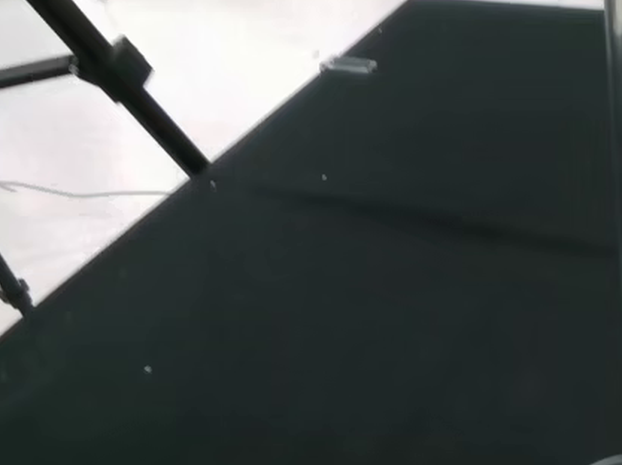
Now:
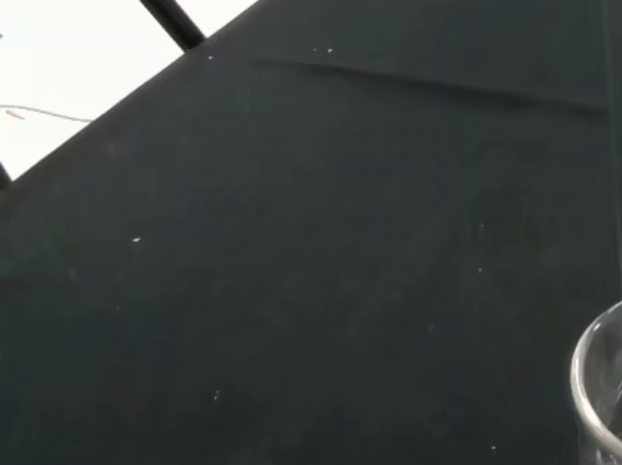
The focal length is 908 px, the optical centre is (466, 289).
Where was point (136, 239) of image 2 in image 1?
[149, 369]
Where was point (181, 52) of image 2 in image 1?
[186, 178]
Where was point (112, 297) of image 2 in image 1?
[129, 427]
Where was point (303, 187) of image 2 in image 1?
[302, 316]
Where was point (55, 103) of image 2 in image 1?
[50, 180]
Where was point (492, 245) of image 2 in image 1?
[476, 375]
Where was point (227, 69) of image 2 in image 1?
[230, 196]
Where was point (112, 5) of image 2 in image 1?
hidden
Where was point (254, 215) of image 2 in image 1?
[258, 344]
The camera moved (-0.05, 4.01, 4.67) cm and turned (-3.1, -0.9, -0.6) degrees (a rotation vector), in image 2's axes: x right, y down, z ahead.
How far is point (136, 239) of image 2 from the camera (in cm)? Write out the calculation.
In image 1: (149, 369)
Lens distortion: small
Corrected for the turn = (149, 369) rotated by (3.1, 0.9, 0.6) degrees = (165, 316)
Shift in y = 316 - 239 = 77 px
Pixels from centre = 316 - 289 = 27 px
Depth = (focal length × move down - pixels from centre × move ahead) / shift = (908 × 4.01 - 27 × 4.67) / 77 = (3641.08 - 126.09) / 77 = 3514.99 / 77 = 45.6 cm
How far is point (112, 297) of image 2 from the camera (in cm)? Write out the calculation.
In image 1: (129, 427)
Lens distortion: small
Corrected for the turn = (129, 427) rotated by (3.1, 0.9, 0.6) degrees = (146, 373)
Shift in y = 373 - 297 = 76 px
Pixels from centre = 373 - 289 = 84 px
Depth = (focal length × move down - pixels from centre × move ahead) / shift = (908 × 4.01 - 84 × 4.67) / 76 = (3641.08 - 392.28) / 76 = 3248.8 / 76 = 42.7 cm
